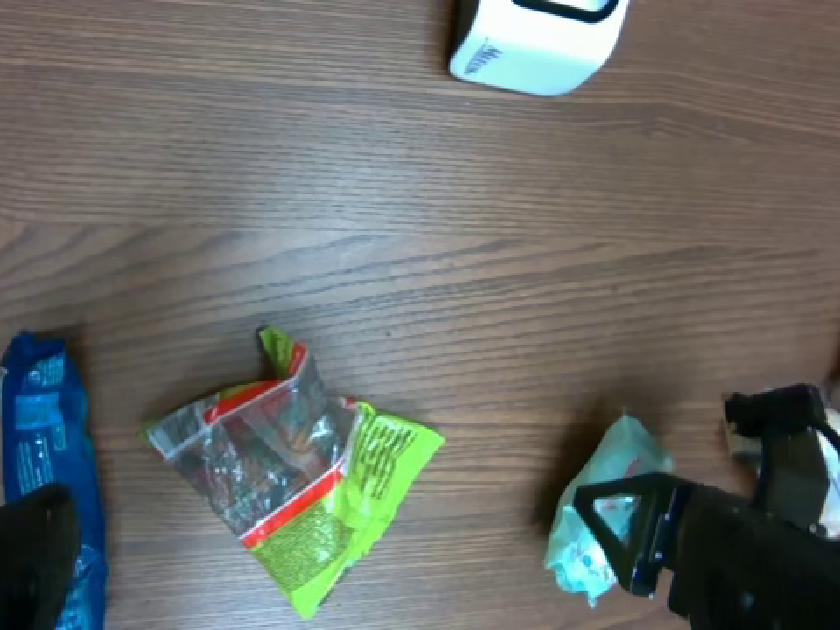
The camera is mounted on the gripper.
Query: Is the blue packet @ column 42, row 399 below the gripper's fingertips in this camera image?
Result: no
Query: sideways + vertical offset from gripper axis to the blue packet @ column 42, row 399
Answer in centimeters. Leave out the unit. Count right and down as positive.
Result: (-16.9, 9.6)
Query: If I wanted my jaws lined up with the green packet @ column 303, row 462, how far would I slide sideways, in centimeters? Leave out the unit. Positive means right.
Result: -3.7
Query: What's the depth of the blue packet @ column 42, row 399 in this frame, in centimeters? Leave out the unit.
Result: 29.3
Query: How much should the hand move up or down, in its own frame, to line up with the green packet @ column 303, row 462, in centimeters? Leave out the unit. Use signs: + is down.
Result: 14.6
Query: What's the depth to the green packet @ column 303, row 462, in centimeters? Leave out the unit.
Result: 32.4
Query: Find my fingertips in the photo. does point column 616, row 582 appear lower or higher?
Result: lower
